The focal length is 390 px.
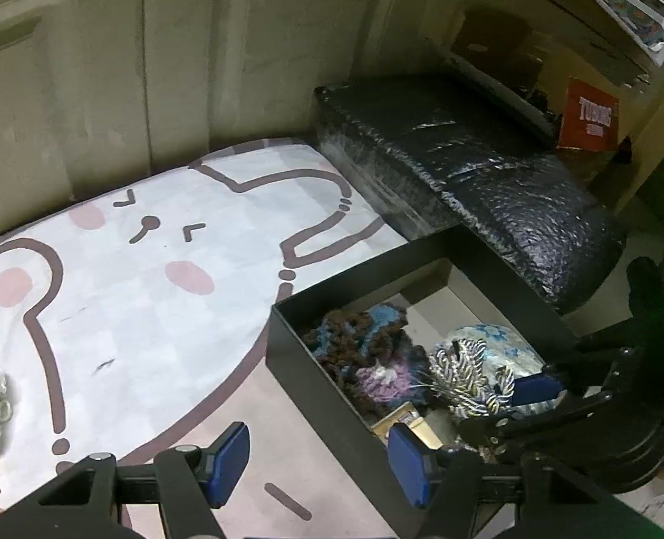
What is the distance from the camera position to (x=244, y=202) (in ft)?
1.29

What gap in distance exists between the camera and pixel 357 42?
43.7cm

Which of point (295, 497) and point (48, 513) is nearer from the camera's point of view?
point (48, 513)

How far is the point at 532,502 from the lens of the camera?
6.6 centimetres

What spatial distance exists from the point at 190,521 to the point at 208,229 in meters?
0.32

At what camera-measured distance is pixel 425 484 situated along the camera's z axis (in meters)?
0.09

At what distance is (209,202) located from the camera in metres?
0.38

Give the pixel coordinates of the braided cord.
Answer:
[463, 372]

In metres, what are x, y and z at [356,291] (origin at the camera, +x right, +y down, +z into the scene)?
(0.019, 0.017, 0.313)

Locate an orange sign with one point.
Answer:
[589, 116]

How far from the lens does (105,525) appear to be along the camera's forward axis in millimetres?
56

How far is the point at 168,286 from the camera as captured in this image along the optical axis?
313mm

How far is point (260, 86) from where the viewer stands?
41.2cm

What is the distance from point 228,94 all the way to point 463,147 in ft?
0.84

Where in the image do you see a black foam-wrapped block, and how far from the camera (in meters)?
(489, 166), 0.401 meters

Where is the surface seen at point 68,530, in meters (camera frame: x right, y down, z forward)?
(-0.052, 0.045, 0.051)

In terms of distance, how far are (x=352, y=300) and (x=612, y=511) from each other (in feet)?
0.88

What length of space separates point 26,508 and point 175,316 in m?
0.25

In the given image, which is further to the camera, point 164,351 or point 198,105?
point 198,105

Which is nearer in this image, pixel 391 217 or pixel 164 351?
pixel 164 351
